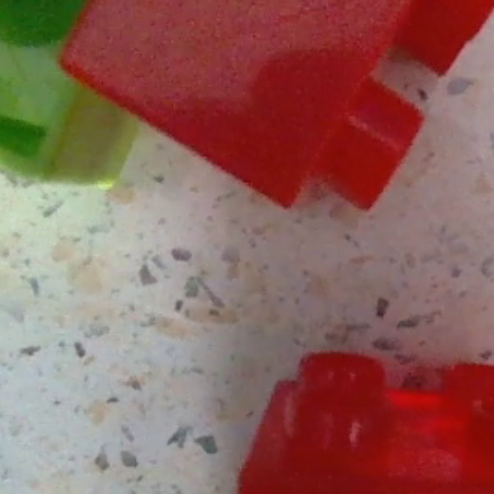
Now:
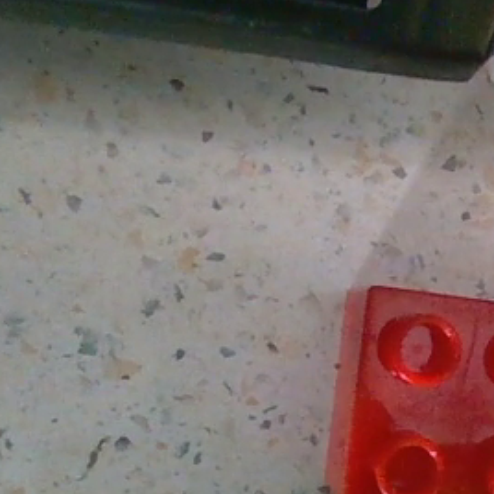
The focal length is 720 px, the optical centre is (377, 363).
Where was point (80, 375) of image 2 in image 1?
out of view
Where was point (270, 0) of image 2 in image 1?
out of view
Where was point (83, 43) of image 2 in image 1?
out of view
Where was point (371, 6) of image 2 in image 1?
out of view
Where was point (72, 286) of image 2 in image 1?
out of view
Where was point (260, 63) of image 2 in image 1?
out of view
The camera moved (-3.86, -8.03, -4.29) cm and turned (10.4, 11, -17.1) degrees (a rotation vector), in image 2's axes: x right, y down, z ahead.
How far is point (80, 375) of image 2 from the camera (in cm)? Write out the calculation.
Match in image 1: out of view, so can't triangulate
Depth by eye ≈ 10.8 cm
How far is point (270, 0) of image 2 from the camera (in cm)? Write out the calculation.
Match in image 1: out of view, so can't triangulate
Depth by eye ≈ 7.8 cm
